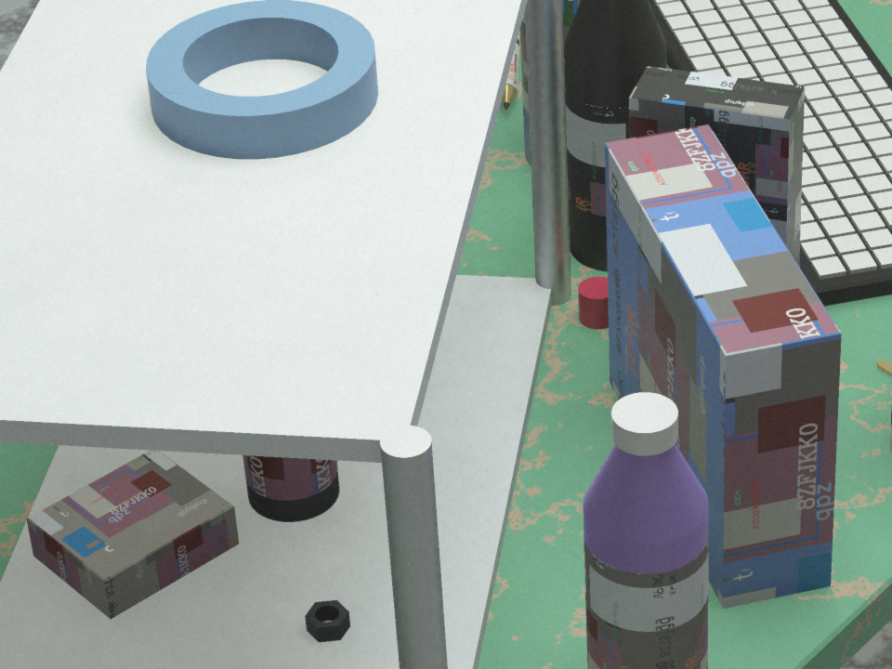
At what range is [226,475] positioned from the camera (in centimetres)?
144.5

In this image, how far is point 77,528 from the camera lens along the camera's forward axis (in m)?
1.37

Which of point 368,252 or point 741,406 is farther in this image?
point 741,406

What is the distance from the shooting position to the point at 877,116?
1.70 metres

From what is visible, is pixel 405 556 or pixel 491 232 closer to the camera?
pixel 405 556

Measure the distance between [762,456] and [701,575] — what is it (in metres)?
0.09

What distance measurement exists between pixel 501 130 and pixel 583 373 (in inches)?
10.63

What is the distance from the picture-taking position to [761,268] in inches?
51.82

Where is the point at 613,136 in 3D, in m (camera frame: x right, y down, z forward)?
(0.097, -0.115, 1.545)

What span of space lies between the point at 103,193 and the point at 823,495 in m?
0.39

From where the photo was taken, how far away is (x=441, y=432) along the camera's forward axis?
146.6 centimetres

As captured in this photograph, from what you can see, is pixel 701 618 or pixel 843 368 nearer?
pixel 701 618

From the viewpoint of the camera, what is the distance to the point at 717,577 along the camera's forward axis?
1352 mm

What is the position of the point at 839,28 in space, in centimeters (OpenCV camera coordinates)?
(26.4, -20.5, 179.0)

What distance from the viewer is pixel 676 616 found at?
48.87 inches

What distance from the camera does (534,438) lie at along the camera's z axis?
1.48 metres

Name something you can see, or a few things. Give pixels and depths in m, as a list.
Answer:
- nut (325, 627): 1.328 m
- cap (594, 303): 1.545 m

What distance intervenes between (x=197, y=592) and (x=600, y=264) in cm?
36.4
